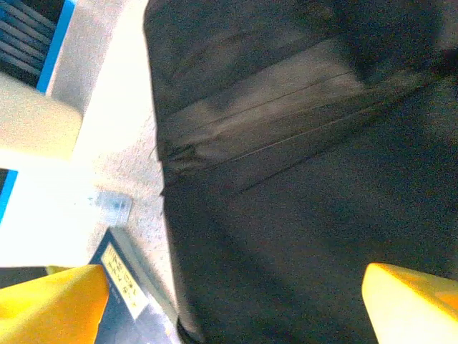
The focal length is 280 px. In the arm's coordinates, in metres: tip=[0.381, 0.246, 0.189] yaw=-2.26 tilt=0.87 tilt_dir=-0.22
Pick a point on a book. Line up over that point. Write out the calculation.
Book: at (139, 315)
Where the gripper would land: (316, 267)
Error right in the picture: about -0.216 m
Error up in the picture: about -0.056 m
Picture right, in the arm's axes = (cos(yaw), sin(yaw)) = (cos(-2.26), sin(-2.26)) = (-0.636, -0.772)
Picture up, in the arm's axes = (-sin(yaw), cos(yaw)) = (0.772, -0.636)
Move = error right * picture right + error up * picture up = -0.216 * (-0.636, -0.772) + (-0.056) * (0.772, -0.636) = (0.094, 0.202) m
New position = tip + move = (0.381, 0.246) + (0.094, 0.202) = (0.475, 0.448) m
Length of the move = sqrt(0.094^2 + 0.202^2) = 0.223 m
Lined up before the move (within 0.02 m)? 0.223 >= 0.02, so no
